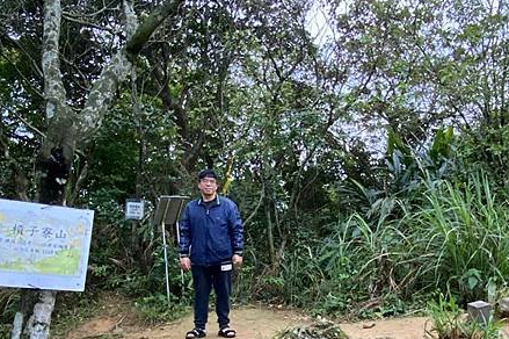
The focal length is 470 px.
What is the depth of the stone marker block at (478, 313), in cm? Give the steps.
Edge pixels: (467, 311), (493, 311)
True size ≈ 18.1 cm
Apparent size = 493 − 467 = 26 px
Distance = focal length × true size ÷ apparent size = 470 × 18.1 ÷ 26 = 327.2 cm
